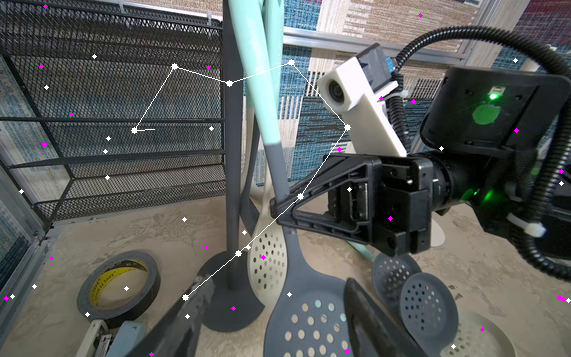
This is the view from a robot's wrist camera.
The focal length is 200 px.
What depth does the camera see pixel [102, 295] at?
33.1 cm

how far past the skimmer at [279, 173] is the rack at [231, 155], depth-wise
7.1 cm

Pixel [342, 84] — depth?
14.7 cm

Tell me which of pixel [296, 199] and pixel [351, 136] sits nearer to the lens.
pixel [296, 199]

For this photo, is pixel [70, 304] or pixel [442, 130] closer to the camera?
pixel [442, 130]

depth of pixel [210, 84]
43.7 cm

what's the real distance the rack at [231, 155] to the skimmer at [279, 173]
9.0 cm

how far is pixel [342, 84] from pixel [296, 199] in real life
8.6 cm

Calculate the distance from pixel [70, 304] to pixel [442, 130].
54.5 cm

